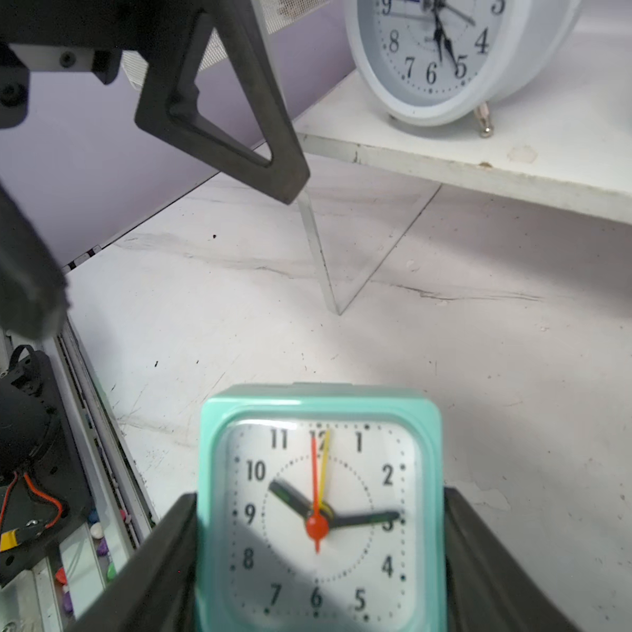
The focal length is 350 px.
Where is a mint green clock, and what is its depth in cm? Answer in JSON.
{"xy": [319, 459], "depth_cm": 8.5}
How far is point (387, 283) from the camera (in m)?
0.339
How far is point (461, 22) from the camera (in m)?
0.136
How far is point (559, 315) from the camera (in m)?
0.280
